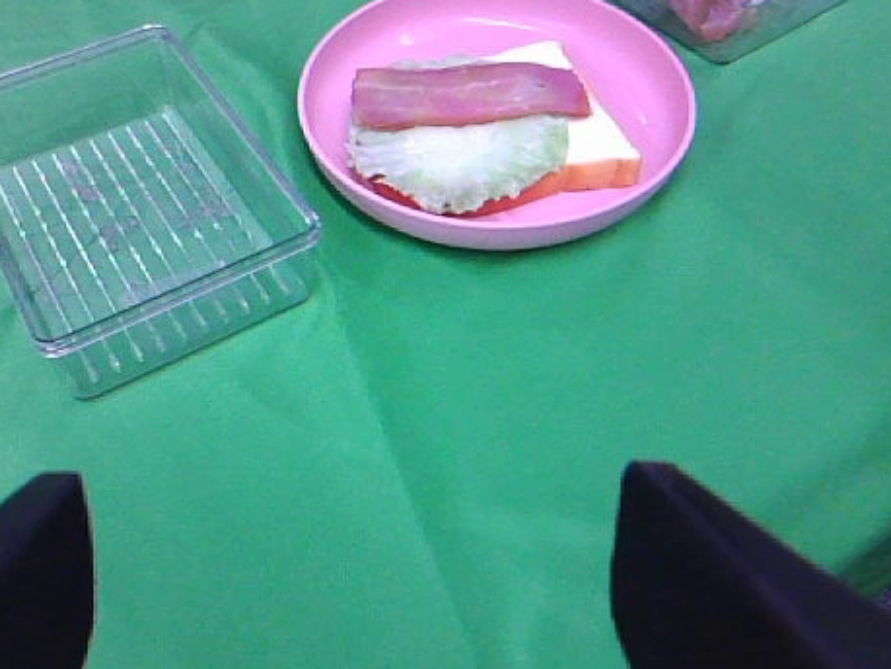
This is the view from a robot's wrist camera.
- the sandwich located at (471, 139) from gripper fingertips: 0.396 metres.
